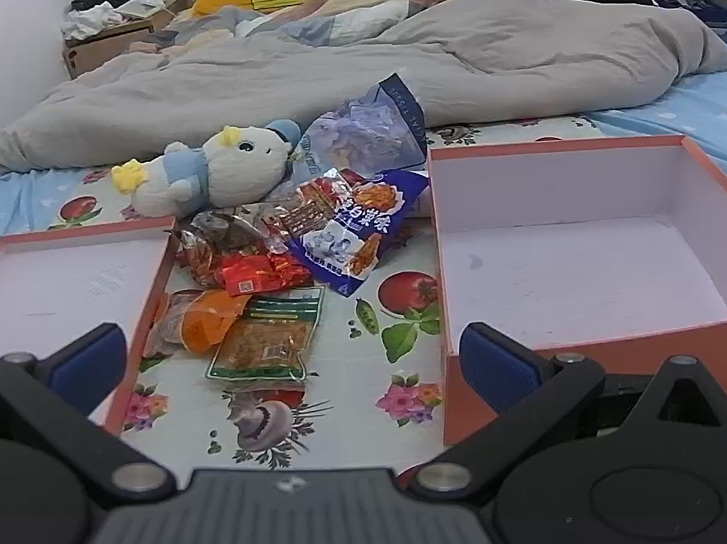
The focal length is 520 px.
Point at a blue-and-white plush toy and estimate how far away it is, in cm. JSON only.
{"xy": [240, 163], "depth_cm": 69.8}
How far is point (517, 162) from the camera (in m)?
0.559
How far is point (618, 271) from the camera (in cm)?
50.3
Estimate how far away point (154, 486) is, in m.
0.054
